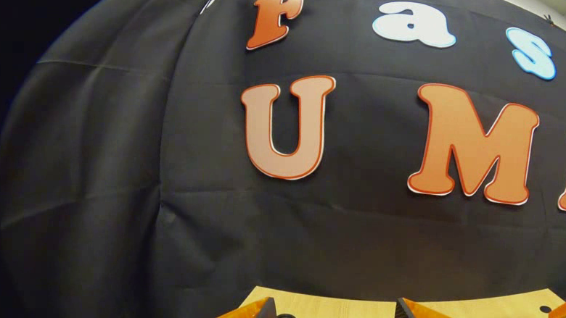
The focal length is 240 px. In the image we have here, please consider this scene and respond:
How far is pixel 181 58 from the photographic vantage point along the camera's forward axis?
2.223ft

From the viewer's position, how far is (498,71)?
39.2 cm

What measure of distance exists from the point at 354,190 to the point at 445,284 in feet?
1.454

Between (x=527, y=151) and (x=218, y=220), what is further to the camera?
(x=218, y=220)

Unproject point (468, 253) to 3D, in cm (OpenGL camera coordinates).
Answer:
(51.1, -28.4, -44.1)

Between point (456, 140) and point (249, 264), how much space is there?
0.736 m

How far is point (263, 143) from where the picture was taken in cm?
69.2

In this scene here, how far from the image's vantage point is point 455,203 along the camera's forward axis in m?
0.463

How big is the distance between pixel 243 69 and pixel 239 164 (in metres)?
0.357

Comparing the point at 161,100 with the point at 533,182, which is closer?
the point at 533,182

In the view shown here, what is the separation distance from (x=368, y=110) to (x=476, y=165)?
1.059ft

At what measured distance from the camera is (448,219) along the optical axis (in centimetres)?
47.4

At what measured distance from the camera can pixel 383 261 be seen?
1.778 ft

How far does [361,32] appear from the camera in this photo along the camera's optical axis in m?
0.552

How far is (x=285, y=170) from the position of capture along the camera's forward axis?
2.149 ft

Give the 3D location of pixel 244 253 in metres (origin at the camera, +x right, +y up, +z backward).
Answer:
(-0.139, -0.336, -0.687)

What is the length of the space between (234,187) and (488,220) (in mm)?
760

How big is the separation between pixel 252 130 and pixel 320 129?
22.0 cm

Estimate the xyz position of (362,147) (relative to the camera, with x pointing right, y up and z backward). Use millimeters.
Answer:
(197, 38, -562)

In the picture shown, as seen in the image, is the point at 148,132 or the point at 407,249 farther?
the point at 148,132

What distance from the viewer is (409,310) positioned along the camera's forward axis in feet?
0.309
